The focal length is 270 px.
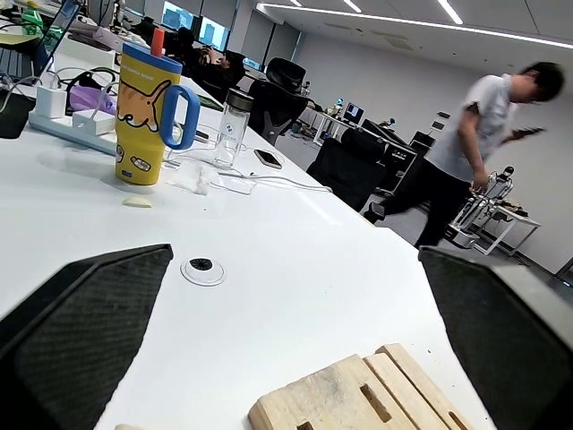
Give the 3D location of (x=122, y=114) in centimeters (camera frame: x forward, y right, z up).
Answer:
(42.8, -26.7, 18.9)

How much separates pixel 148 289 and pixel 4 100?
766 millimetres

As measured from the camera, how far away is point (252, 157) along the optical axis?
36.27 inches

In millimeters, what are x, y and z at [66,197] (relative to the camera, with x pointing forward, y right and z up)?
(381, -316, 52)

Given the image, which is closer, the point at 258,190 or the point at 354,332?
the point at 354,332

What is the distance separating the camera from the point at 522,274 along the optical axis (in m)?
0.061

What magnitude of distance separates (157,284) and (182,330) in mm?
226

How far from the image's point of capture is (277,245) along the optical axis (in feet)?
1.614

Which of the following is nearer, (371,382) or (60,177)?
(371,382)

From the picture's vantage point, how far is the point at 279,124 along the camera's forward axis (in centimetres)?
190.0

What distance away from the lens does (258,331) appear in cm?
31.6

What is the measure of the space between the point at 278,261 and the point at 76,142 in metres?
0.458

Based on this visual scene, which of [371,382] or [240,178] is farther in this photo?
[240,178]

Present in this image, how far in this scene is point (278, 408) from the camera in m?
0.222

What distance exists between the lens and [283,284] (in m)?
0.407

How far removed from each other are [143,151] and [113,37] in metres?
1.265

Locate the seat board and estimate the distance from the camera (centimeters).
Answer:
(340, 399), 25.2 centimeters

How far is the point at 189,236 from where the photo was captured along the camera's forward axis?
0.417 m
